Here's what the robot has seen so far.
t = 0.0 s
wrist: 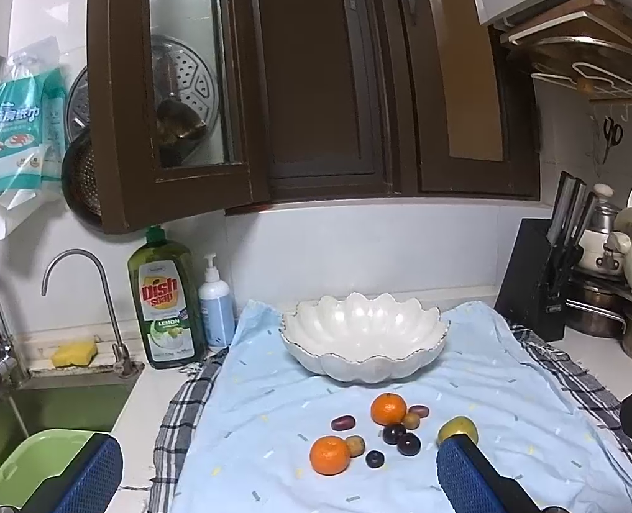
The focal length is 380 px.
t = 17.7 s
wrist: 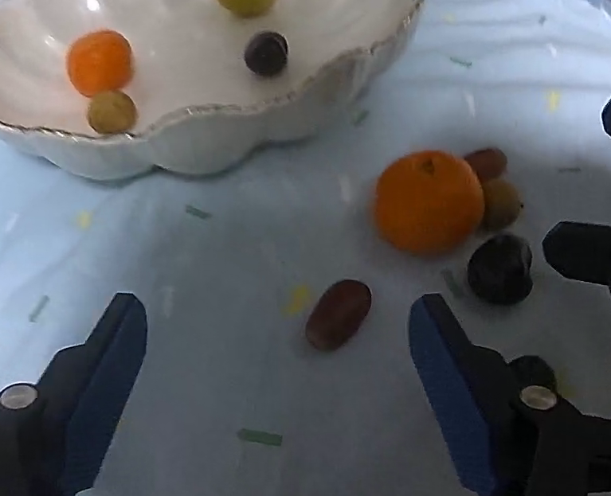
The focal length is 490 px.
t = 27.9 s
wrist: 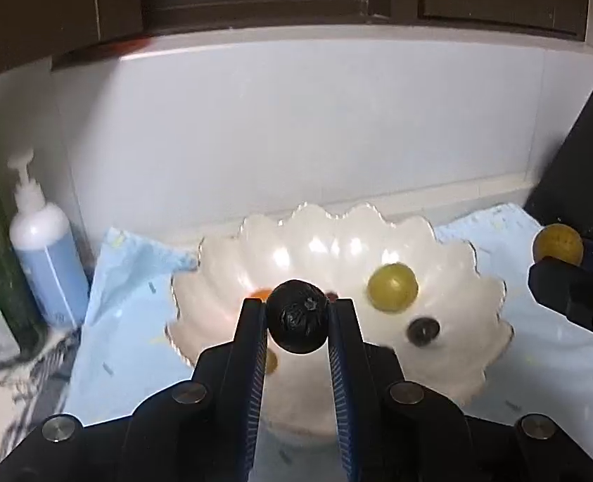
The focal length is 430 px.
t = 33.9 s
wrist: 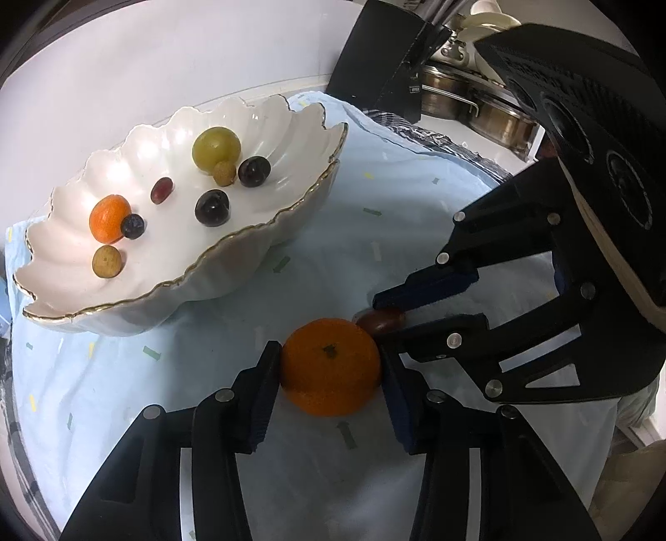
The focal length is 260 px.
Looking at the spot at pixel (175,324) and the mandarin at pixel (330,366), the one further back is the spot at pixel (175,324).
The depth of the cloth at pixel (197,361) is 12.3 cm.
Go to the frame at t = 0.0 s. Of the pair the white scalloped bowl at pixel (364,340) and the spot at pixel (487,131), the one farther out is the spot at pixel (487,131).
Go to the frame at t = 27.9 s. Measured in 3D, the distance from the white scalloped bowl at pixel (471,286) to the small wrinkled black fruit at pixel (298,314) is 29.9 cm.
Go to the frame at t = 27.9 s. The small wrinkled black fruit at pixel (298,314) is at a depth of 12.2 cm.
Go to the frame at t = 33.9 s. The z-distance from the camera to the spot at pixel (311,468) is 9.7 cm.
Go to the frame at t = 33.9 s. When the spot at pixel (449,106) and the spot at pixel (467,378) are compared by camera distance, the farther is the spot at pixel (449,106).
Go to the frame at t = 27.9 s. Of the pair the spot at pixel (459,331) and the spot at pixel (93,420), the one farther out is the spot at pixel (459,331).
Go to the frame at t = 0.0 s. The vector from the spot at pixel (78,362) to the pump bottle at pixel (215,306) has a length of 32.3 cm.
